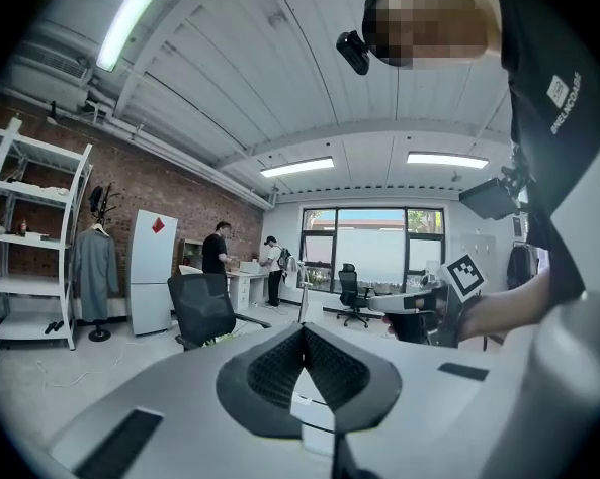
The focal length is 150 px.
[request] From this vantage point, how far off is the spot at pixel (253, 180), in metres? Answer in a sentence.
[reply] From the viewpoint of this photo, the spot at pixel (253, 180) is 3.46 meters away.
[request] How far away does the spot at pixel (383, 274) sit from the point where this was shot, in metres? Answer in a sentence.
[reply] The z-distance from the camera to the spot at pixel (383, 274) is 3.20 meters.
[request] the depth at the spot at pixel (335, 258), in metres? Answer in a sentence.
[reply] The estimated depth of the spot at pixel (335, 258) from the camera is 3.71 meters.
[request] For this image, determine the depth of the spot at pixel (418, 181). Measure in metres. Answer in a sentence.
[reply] From the viewpoint of this photo, the spot at pixel (418, 181) is 2.59 meters away.
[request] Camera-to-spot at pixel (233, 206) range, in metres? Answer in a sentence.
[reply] Looking through the camera, the spot at pixel (233, 206) is about 3.40 meters away.
